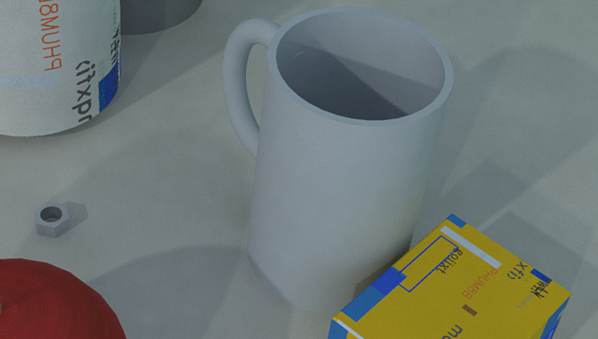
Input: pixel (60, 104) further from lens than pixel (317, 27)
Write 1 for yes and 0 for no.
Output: 1
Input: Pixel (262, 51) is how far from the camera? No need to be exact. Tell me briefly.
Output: Depth: 539 mm.
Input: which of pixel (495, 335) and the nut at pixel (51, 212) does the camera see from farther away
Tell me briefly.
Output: The nut at pixel (51, 212) sits farther back.
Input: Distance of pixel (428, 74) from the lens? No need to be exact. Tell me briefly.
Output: Its depth is about 400 mm.
